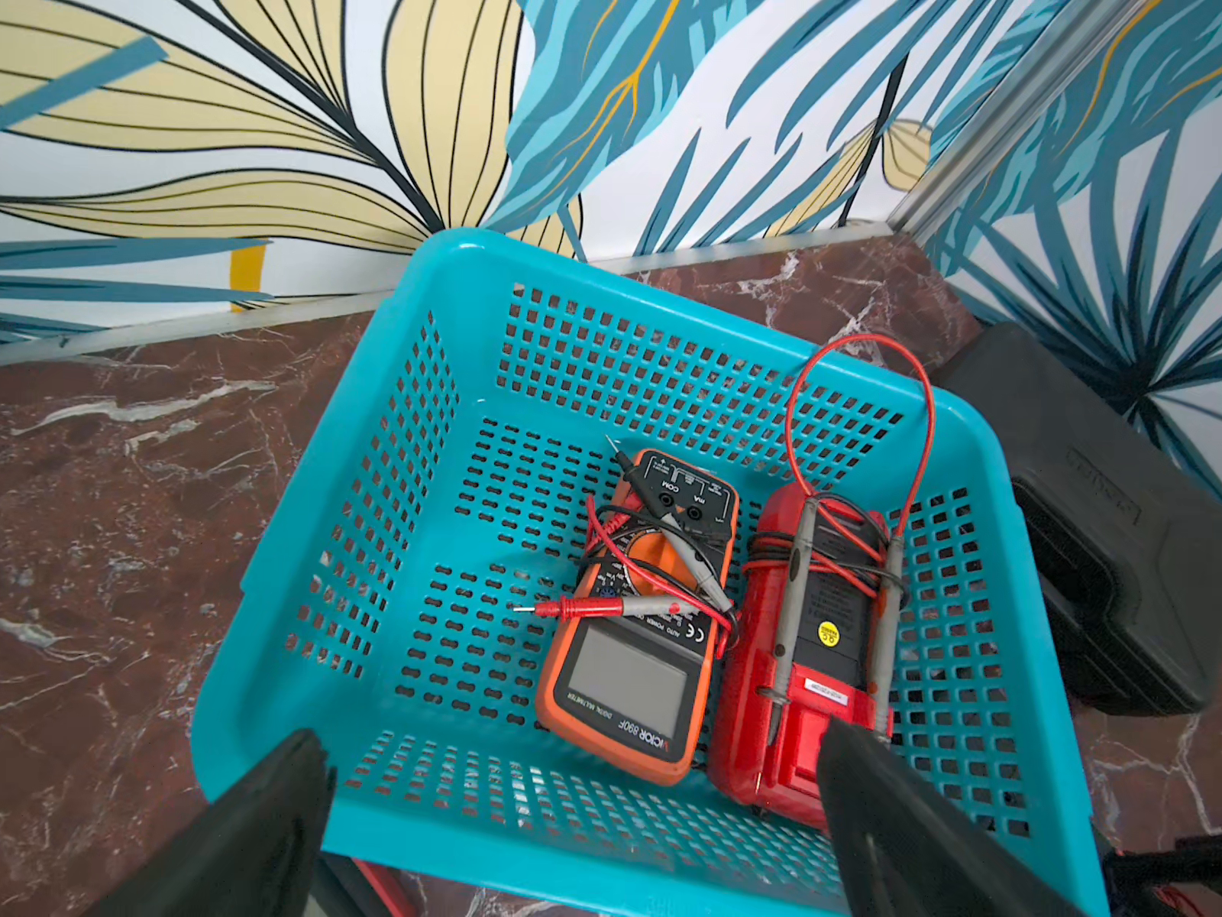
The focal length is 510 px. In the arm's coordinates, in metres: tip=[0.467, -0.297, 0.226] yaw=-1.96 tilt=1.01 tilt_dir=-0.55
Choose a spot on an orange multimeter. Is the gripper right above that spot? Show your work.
Orange multimeter: at (628, 684)
Spot straight below the gripper: (482, 760)
Error right in the picture ~ 0.067 m
Error up in the picture ~ 0.031 m
Picture right, in the arm's axes = (cos(yaw), sin(yaw)) = (cos(-1.96), sin(-1.96)) = (-0.379, -0.925)
Picture up, in the arm's axes = (-sin(yaw), cos(yaw)) = (0.925, -0.379)
Move = error right * picture right + error up * picture up = 0.067 * (-0.379, -0.925) + 0.031 * (0.925, -0.379) = (0.003, -0.074) m
New position = tip + move = (0.467, -0.297) + (0.003, -0.074) = (0.470, -0.371) m
Distance to move = sqrt(0.003**2 + (-0.074)**2) = 0.074 m
Lined up (within 0.02 m)? 0.074 >= 0.02, so no
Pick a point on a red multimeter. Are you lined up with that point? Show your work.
Red multimeter: at (779, 739)
Spot straight below the gripper: (482, 760)
Error right in the picture ~ 0.144 m
Error up in the picture ~ 0.008 m
Picture right, in the arm's axes = (cos(yaw), sin(yaw)) = (cos(-1.96), sin(-1.96)) = (-0.379, -0.925)
Picture up, in the arm's axes = (-sin(yaw), cos(yaw)) = (0.925, -0.379)
Move = error right * picture right + error up * picture up = 0.144 * (-0.379, -0.925) + 0.008 * (0.925, -0.379) = (-0.047, -0.136) m
New position = tip + move = (0.467, -0.297) + (-0.047, -0.136) = (0.420, -0.433) m
Distance to move = sqrt((-0.047)**2 + (-0.136)**2) = 0.144 m
Lined up (within 0.02 m)? 0.144 >= 0.02, so no
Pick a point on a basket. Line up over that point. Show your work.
Basket: at (478, 253)
Spot straight below the gripper: (482, 760)
Error right in the picture ~ -0.030 m
Error up in the picture ~ 0.224 m
Picture right, in the arm's axes = (cos(yaw), sin(yaw)) = (cos(-1.96), sin(-1.96)) = (-0.379, -0.925)
Picture up, in the arm's axes = (-sin(yaw), cos(yaw)) = (0.925, -0.379)
Move = error right * picture right + error up * picture up = -0.030 * (-0.379, -0.925) + 0.224 * (0.925, -0.379) = (0.219, -0.057) m
New position = tip + move = (0.467, -0.297) + (0.219, -0.057) = (0.686, -0.354) m
Distance to move = sqrt(0.219**2 + (-0.057)**2) = 0.226 m
Lined up already (within 0.02 m)? 0.226 >= 0.02, so no
